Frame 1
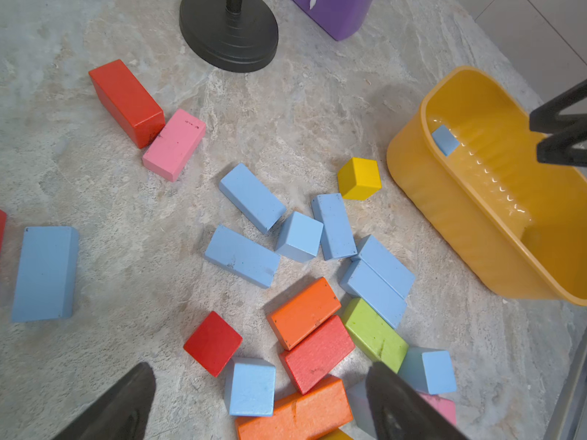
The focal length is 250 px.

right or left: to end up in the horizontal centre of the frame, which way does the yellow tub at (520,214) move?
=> Left.
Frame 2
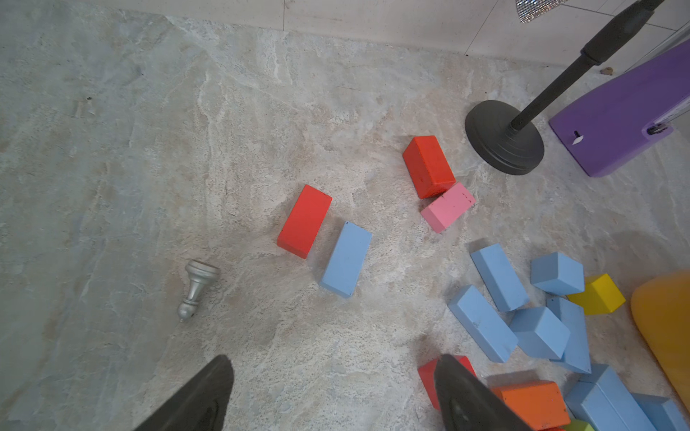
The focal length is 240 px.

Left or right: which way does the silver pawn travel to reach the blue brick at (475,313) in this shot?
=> Right.
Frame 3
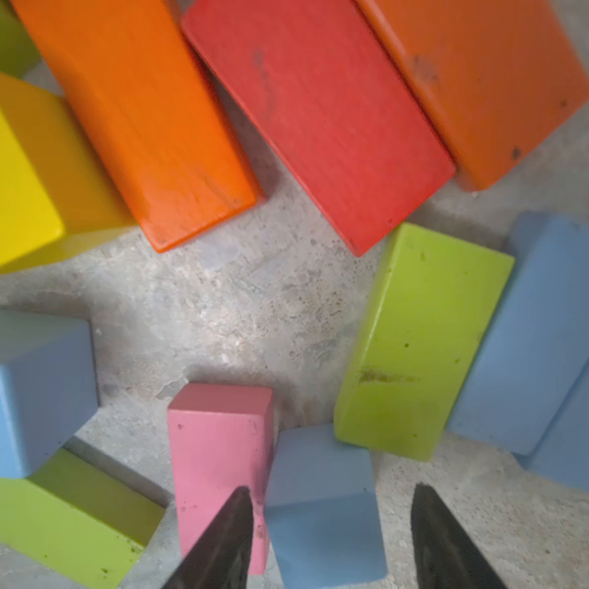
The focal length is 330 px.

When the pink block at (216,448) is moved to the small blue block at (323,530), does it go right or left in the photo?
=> Right.
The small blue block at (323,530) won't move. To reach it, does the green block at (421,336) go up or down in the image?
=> Down.
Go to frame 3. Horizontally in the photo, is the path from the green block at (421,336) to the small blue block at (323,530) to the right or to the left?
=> Left.
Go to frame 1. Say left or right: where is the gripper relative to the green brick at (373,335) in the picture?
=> Left.
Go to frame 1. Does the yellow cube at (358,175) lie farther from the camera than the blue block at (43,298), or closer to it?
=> Farther.
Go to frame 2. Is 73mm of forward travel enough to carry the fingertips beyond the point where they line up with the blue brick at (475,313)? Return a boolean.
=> False
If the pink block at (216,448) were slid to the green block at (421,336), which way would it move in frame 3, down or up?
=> Up.
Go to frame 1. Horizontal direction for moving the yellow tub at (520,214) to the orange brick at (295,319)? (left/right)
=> Left.
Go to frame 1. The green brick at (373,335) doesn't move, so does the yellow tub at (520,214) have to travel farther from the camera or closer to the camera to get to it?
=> Closer.
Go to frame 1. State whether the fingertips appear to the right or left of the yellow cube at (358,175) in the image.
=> Left.
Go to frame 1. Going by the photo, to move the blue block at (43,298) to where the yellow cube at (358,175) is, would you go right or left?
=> Right.
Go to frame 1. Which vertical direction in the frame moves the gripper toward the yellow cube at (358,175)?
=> Up.
